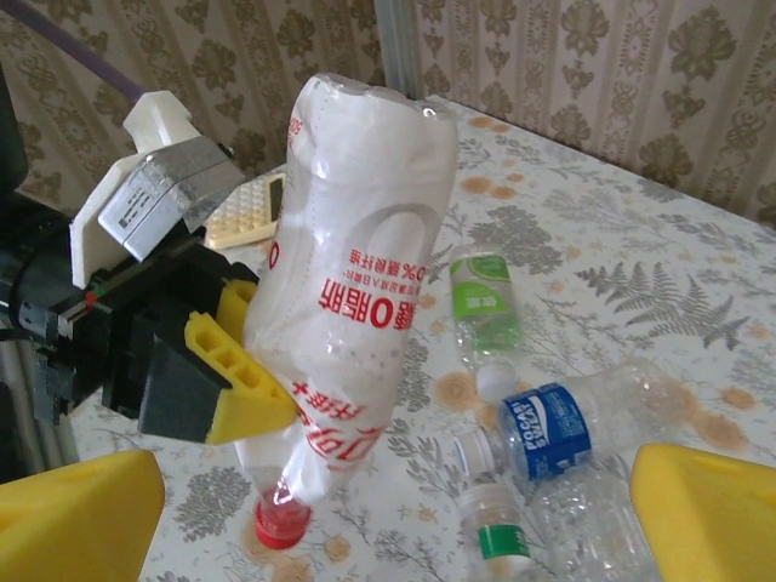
tool tip to the blue-labelled bottle at (546, 431): 26 cm
